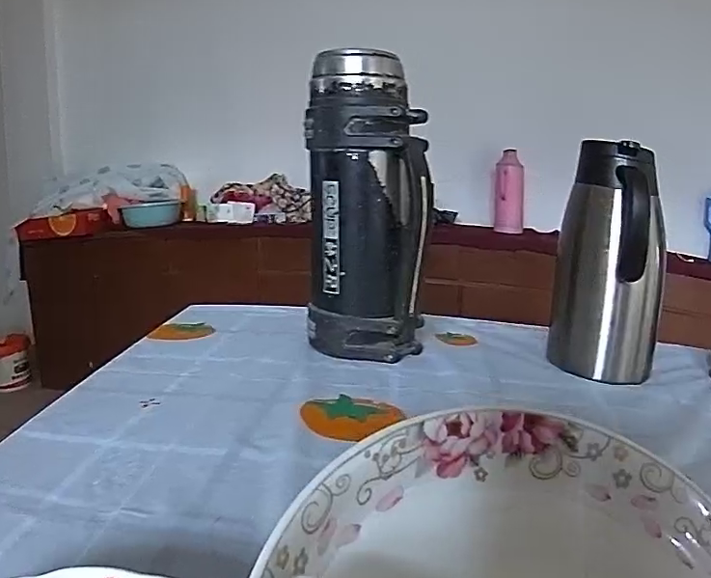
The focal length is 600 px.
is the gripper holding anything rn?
no gripper or held object visible

please estimate depth for pixel 360,106
58.8 centimeters

Find the distance between pixel 81,367 and the camera.
258.6 centimeters

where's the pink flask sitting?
It's on the long brown cabinet against the back wall.

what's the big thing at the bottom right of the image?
white dish with a pink floral rim

Depth-wise, which is further back, the tablecloth seen at 99,475 or pixel 389,334?
pixel 389,334

